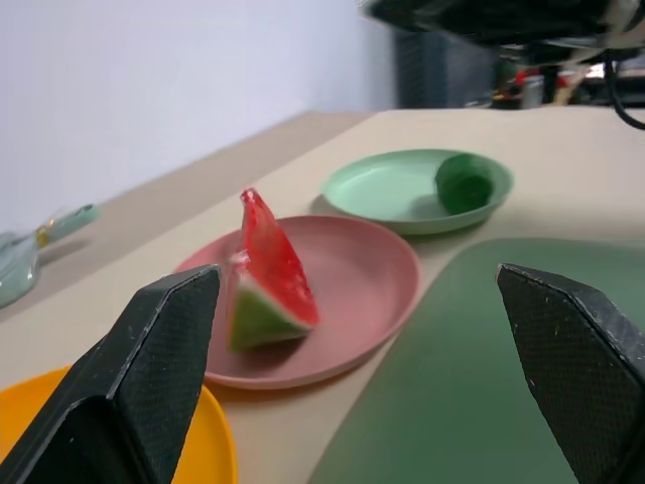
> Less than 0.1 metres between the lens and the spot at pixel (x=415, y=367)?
no
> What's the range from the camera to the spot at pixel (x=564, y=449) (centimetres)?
From the lens, the spot at pixel (x=564, y=449) is about 7.4 centimetres away.
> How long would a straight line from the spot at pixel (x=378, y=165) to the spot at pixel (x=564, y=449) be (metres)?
The actual distance between the spot at pixel (x=378, y=165) and the spot at pixel (x=564, y=449) is close to 0.456 metres.
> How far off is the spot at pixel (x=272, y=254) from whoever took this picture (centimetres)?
The camera sees the spot at pixel (x=272, y=254) at a depth of 25.8 centimetres.
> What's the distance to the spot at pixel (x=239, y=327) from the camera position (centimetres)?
The distance between the lens and the spot at pixel (x=239, y=327) is 22.7 centimetres.
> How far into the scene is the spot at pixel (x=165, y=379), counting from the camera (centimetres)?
Looking through the camera, the spot at pixel (x=165, y=379) is about 6.9 centimetres away.
